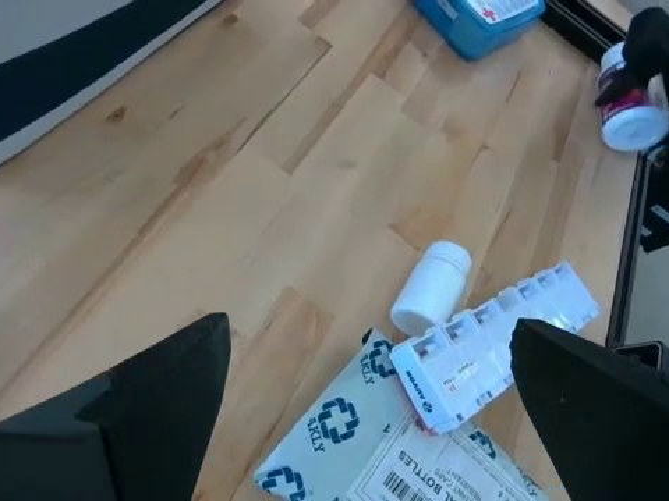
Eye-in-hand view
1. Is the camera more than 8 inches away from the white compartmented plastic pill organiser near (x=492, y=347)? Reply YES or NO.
YES
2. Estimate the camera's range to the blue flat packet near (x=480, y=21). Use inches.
18.8 inches
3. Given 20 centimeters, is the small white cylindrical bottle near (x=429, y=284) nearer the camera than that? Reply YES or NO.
NO
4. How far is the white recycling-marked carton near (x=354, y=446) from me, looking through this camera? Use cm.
25.8 centimeters
